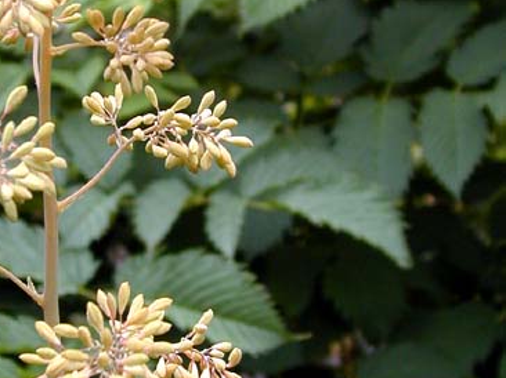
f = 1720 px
The camera's distance to the thin side branch @ 94,178 comes out to 50.5 cm.
The distance from the camera to the green leaf @ 209,293 is 75.9 cm.
In camera coordinates, the spot at 324,163 has a depth of 81.0 cm.
Seen from the camera, the spot at 270,193 lies at a depth of 79.9 cm.
In the real scene, the green leaf @ 209,293 and the thin side branch @ 94,178 are separated by 26.6 cm, point to point.
The actual distance between the spot at 270,193 and the spot at 53,341 is close to 31.9 cm.
When the spot at 279,157 and the spot at 53,341 are compared by camera distance, the farther is the spot at 279,157.
Measured point to point, the spot at 324,163 and the spot at 279,157 are 2.1 cm apart.
